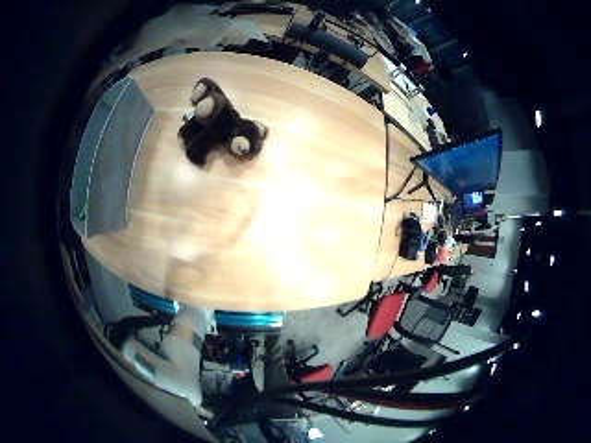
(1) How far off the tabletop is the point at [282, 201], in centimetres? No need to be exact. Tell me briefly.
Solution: Relative to the tabletop, the height of the point at [282, 201] is 0 cm.
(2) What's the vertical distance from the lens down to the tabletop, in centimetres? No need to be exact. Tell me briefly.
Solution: The lens's height over the tabletop is 32 cm.
